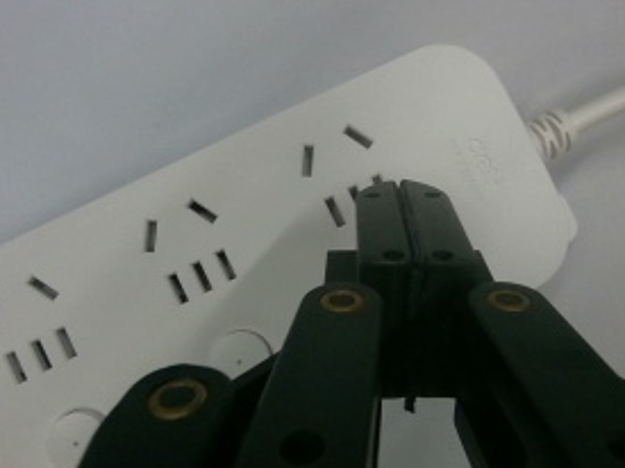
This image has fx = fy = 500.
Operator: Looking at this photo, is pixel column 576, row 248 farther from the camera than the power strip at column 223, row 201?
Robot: yes
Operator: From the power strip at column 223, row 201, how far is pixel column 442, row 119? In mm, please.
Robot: About 58 mm.
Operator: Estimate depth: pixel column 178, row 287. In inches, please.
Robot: About 4.9 in from the camera.
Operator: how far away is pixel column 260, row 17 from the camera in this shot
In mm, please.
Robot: Somewhere near 159 mm.
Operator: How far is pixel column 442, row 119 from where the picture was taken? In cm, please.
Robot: Maybe 12.2 cm.
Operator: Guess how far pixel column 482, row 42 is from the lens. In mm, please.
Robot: Maybe 154 mm.
